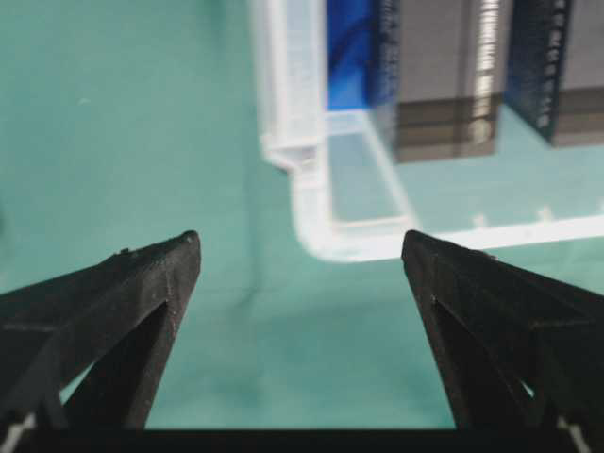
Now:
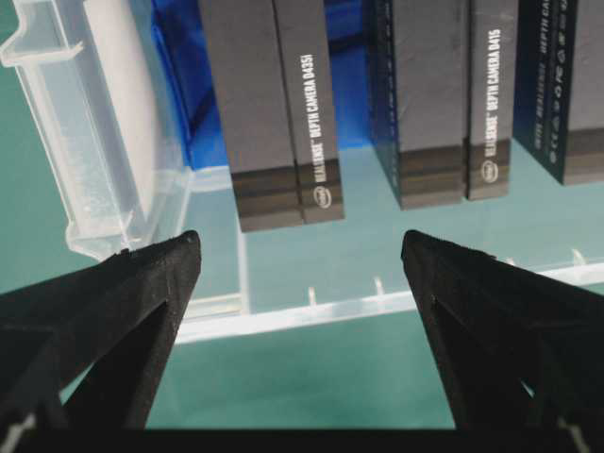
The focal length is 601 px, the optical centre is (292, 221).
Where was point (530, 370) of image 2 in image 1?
on the gripper
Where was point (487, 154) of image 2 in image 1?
out of view
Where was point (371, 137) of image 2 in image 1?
hidden
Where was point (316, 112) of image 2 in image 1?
[492, 44]
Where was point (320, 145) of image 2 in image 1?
[490, 77]
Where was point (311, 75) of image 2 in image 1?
[494, 7]
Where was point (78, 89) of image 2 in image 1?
out of view
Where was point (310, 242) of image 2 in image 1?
[458, 176]
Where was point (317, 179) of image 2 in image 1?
[478, 113]
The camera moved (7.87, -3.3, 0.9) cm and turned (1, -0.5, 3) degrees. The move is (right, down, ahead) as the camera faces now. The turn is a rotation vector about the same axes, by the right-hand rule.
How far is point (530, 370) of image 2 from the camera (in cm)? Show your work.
Same point in image 1: it moves with the camera, so can't triangulate
Estimated depth ≈ 9.3 cm
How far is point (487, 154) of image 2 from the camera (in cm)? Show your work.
Same point in image 1: out of view, so can't triangulate
Estimated depth ≈ 28.9 cm
